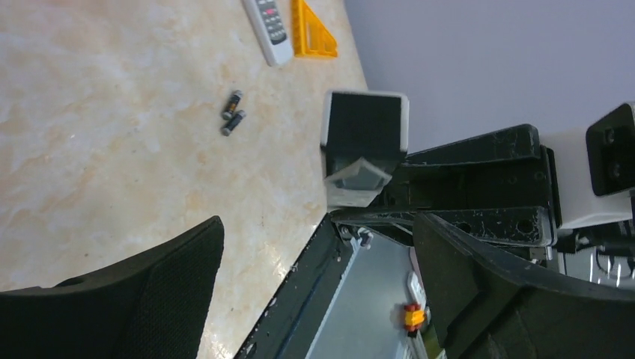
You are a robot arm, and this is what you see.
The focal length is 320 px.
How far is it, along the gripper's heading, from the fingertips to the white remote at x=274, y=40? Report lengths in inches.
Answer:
13.9
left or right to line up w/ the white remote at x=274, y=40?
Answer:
left
